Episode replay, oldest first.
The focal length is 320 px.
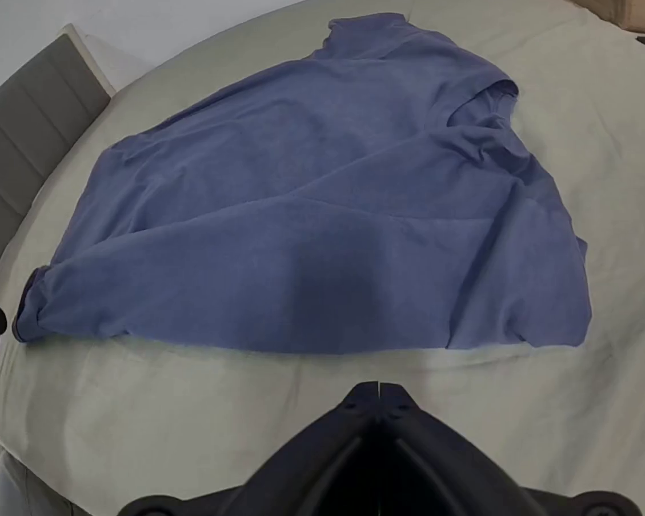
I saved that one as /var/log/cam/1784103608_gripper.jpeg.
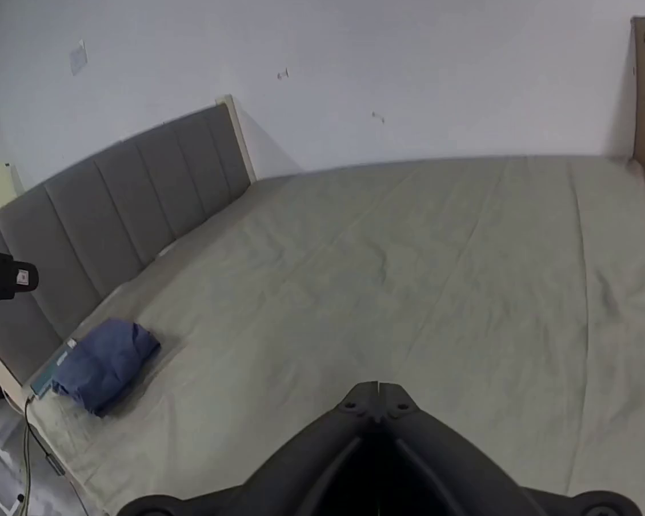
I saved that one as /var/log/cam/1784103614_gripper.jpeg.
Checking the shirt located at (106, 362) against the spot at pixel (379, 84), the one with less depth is the shirt located at (106, 362).
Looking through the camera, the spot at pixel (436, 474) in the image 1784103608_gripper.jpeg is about 0.059 m away.
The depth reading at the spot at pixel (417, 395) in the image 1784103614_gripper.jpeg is 0.331 m.
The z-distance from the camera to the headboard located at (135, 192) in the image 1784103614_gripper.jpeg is 0.843 m.
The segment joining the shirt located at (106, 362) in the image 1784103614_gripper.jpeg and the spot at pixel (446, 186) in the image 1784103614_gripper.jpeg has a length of 0.849 m.
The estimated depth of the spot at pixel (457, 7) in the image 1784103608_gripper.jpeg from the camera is 0.426 m.
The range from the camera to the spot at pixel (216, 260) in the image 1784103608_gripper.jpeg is 0.221 m.
